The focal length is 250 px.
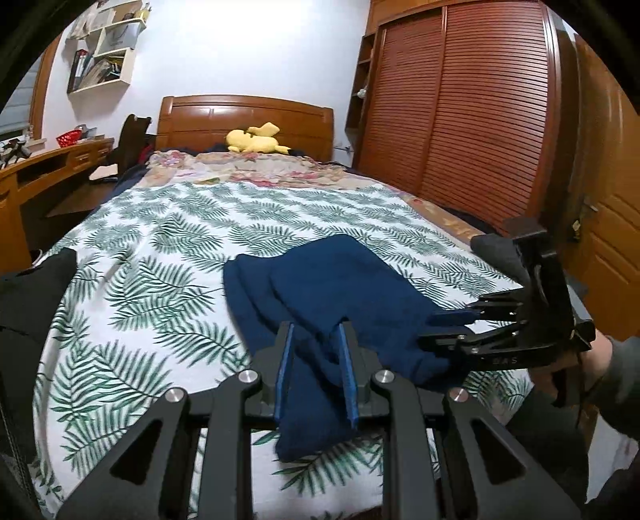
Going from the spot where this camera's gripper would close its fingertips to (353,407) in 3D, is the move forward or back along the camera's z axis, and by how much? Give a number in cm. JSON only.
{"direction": "back", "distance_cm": 6.1}

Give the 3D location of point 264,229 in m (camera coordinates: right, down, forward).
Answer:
(-0.131, -0.089, 0.583)

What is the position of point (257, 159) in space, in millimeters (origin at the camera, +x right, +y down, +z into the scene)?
(-402, -700, 1478)

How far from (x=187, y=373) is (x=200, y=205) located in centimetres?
56.3

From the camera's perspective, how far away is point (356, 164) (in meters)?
1.828

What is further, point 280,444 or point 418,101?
point 418,101

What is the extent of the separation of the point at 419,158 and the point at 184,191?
3.981ft

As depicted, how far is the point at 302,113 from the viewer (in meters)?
1.771

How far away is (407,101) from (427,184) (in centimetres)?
60.0

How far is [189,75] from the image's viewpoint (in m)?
1.285

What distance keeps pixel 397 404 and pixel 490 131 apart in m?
1.224

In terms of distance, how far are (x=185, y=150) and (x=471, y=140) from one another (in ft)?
5.725

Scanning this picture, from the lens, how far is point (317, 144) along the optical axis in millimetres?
1923

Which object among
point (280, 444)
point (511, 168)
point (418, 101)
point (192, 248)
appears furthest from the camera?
point (418, 101)

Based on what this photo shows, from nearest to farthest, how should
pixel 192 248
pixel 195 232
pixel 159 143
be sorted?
pixel 192 248, pixel 195 232, pixel 159 143

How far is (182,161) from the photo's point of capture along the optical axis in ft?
4.159

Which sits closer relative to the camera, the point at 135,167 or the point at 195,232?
the point at 195,232

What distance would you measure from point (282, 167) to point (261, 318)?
139.3 centimetres

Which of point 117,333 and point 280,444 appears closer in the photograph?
point 280,444

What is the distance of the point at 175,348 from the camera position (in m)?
0.230

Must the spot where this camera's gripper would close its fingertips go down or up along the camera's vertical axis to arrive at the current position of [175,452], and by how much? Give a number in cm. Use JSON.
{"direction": "down", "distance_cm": 1.7}

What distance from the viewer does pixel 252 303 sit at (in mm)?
288

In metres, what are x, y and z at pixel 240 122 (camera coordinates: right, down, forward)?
(-0.595, -1.102, 1.591)

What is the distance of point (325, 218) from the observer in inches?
28.30

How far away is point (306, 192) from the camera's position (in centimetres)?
97.0

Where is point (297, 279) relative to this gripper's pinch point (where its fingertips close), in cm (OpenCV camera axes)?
(-2.6, -1.7, 18.2)

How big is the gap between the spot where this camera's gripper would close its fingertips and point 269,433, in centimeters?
11.5
